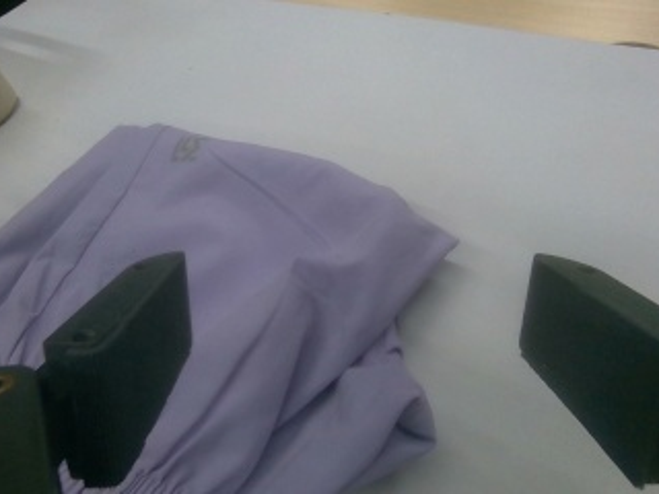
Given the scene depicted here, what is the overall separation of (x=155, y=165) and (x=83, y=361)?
19.0 cm

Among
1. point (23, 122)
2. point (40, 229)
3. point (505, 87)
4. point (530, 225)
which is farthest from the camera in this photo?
point (23, 122)

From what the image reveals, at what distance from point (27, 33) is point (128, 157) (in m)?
0.28

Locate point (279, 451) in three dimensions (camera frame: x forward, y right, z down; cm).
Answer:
(14.1, -1.6, 6.5)

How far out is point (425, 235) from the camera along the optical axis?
0.17 meters

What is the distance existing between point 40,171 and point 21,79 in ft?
0.45

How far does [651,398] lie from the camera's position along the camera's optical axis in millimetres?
68

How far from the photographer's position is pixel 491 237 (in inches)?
7.67

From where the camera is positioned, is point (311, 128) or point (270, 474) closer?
point (270, 474)

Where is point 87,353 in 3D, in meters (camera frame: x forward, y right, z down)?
(0.061, -0.034, 0.015)

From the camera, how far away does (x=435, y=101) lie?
0.831 feet

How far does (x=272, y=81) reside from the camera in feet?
0.96

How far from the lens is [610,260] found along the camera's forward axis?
180mm

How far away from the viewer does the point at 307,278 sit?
15.6cm

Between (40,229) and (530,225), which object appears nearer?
(530,225)

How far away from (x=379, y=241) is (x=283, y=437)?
0.07m

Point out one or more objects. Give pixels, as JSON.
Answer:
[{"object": "garment", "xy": [231, 299]}]

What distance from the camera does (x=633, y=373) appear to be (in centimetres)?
7.1
